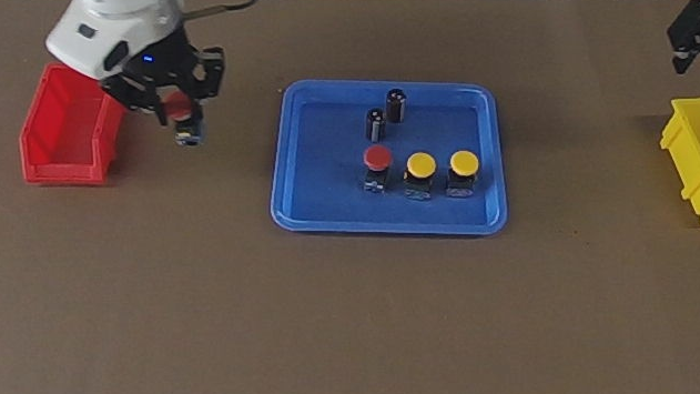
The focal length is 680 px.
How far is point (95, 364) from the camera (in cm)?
85.5
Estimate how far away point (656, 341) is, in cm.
88.1
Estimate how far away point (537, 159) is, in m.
1.044
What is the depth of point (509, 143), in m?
1.057
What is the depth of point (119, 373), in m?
0.848
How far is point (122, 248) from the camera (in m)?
0.947
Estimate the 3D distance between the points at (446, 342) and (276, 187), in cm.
31.8
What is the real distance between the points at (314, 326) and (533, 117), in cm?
47.8
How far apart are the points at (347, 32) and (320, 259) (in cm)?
42.7
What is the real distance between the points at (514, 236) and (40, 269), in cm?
65.4
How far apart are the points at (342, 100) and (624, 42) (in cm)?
50.3
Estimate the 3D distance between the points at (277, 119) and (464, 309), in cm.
40.2
